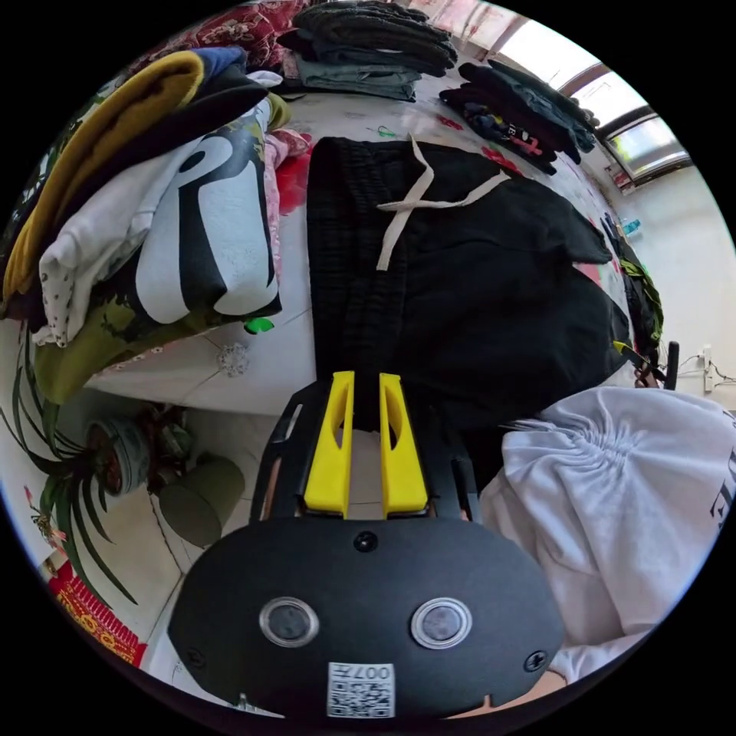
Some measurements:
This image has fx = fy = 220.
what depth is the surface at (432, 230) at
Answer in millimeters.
240
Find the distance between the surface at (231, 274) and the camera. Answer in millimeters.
96
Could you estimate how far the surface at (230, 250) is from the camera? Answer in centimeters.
9.3
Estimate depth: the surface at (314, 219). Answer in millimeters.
217
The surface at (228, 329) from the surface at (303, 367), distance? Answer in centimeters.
9.0
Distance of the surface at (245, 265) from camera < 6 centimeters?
No
